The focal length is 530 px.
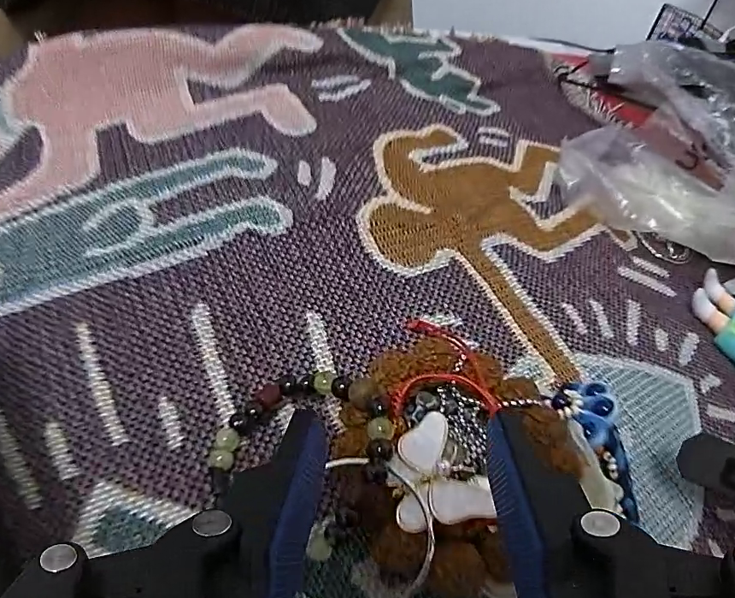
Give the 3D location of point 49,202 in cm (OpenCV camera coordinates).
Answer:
(-15.6, -4.6, 22.1)

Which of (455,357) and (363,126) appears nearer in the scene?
(455,357)

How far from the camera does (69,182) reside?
232 mm

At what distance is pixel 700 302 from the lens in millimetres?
261

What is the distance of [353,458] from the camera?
158 mm

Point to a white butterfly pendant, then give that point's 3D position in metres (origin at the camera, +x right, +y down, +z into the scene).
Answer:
(441, 484), at (0.022, 0.056, 0.151)

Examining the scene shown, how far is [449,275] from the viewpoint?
0.799ft

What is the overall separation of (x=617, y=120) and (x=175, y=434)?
0.424 meters

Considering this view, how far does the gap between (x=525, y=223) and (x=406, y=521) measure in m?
0.191

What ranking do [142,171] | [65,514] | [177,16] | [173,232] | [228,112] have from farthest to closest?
[177,16], [228,112], [142,171], [173,232], [65,514]

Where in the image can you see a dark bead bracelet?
(261,420)

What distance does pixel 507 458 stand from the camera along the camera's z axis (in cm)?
9.7

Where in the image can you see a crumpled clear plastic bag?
[723,172]

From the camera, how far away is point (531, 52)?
42.0 centimetres

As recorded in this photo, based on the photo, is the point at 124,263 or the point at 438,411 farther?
the point at 124,263

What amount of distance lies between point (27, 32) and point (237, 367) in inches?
15.79

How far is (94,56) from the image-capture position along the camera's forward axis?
0.270 m

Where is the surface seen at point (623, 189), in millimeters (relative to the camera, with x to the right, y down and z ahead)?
(142, -61, 265)

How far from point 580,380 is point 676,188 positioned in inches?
6.23

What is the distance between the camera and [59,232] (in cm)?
21.0
